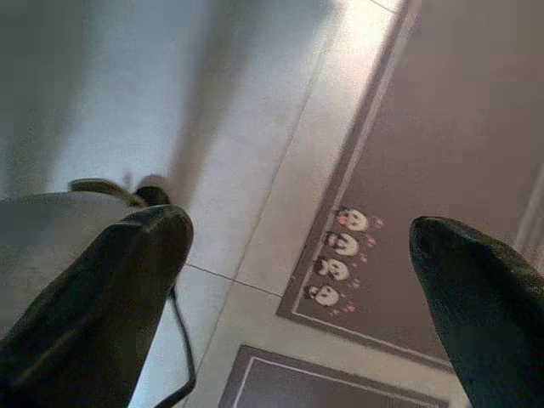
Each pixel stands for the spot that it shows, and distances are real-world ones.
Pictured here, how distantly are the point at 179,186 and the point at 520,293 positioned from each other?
57.5 cm

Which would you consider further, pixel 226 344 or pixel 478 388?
pixel 226 344

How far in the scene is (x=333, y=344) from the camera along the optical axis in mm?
671

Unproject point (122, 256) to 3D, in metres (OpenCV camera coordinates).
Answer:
(-0.029, 0.011, 0.067)

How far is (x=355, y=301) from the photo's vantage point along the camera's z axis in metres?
0.671

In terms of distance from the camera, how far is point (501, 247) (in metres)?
0.073

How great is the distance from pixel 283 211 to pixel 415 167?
275 millimetres

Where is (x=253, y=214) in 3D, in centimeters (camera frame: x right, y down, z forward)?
(-3.4, 2.7, 62.3)

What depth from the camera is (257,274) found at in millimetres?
630

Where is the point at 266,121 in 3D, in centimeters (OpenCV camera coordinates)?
(-1.0, -13.8, 61.3)

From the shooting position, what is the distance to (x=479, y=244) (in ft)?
0.241

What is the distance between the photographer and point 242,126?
0.611 meters

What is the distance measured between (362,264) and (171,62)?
1.655 feet

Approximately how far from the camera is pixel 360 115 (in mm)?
641

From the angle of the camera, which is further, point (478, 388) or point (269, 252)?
point (269, 252)

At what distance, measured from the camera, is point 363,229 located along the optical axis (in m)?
0.662

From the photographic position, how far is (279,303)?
64.8cm

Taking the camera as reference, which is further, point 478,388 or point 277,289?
point 277,289

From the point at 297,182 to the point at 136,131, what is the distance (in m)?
0.291

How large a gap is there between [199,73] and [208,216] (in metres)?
0.246

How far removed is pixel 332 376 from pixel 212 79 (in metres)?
0.600
